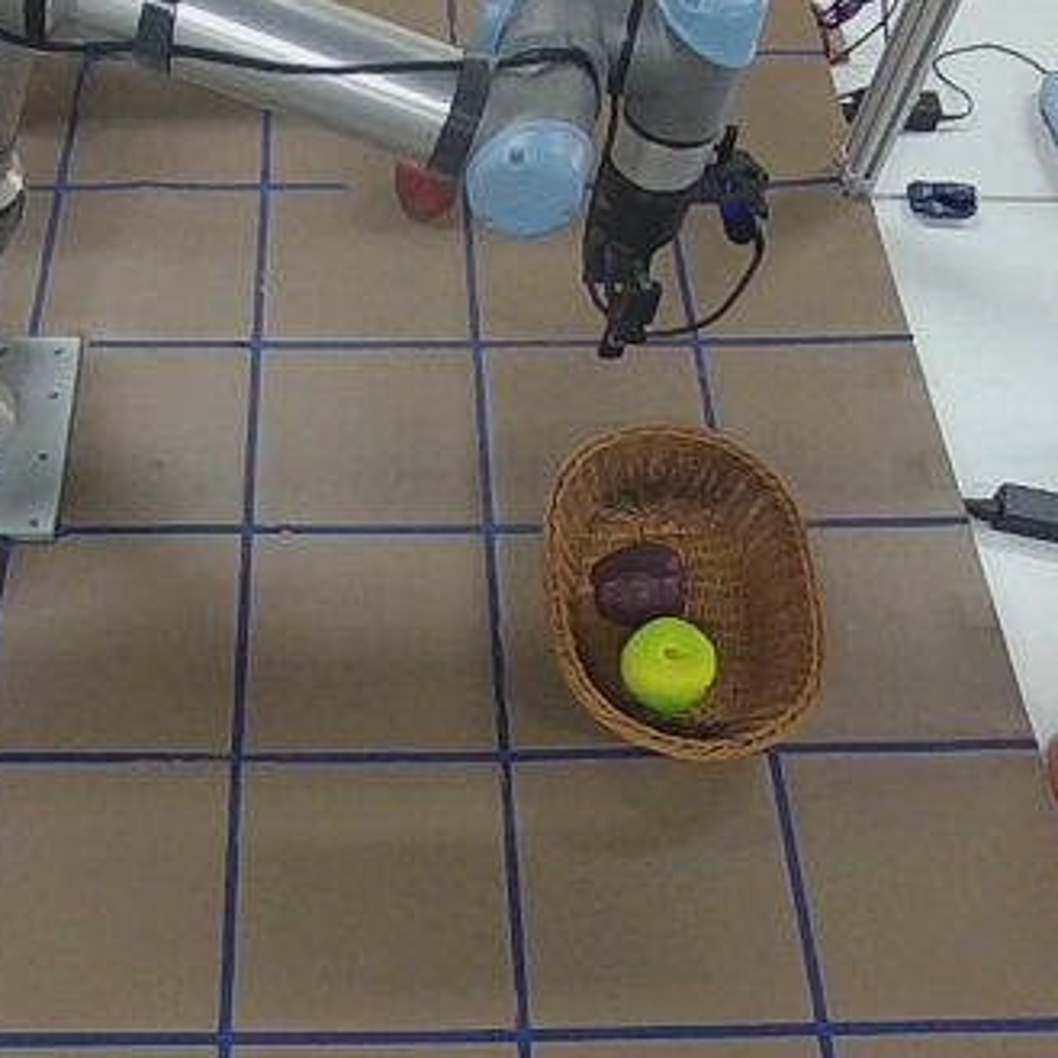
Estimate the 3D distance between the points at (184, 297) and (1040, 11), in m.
1.326
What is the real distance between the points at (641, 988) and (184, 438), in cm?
69.0
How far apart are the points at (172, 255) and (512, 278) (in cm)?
39.2
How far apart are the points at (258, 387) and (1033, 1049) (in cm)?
92.4
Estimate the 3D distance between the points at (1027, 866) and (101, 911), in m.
0.786
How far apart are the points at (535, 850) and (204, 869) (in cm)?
28.4
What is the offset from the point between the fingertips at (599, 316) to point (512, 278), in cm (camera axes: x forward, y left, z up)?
27.5, 4.3, 10.6
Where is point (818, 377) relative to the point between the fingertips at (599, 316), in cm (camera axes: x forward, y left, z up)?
19.9, -27.4, -2.0
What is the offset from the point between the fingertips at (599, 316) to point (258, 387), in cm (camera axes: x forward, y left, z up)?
19.7, 32.5, -3.1
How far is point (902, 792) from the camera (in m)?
1.040
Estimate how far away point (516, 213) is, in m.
0.774
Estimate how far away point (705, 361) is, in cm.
128.3
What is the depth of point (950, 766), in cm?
105.4
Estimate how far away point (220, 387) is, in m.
1.273
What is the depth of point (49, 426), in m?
1.233
